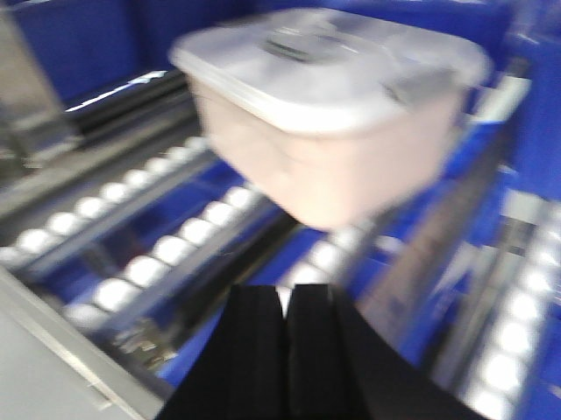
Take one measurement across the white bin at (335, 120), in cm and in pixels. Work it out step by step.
Physical size: about 28.5 cm
Opposite edges: (192, 89), (447, 145)
Size in pixels = sqrt((447 - 192)^2 + (145 - 89)^2) = 261 px
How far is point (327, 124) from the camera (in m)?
0.330
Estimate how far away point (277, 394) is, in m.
0.077
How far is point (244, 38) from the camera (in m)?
0.508
